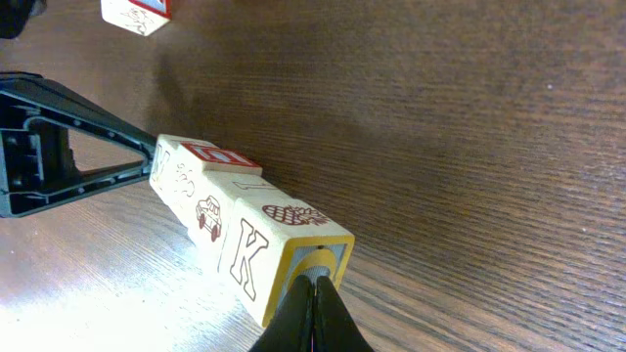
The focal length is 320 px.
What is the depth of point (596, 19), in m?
0.095
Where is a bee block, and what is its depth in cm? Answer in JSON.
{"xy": [286, 242], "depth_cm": 9.2}
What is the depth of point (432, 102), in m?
0.121
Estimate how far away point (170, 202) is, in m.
0.150
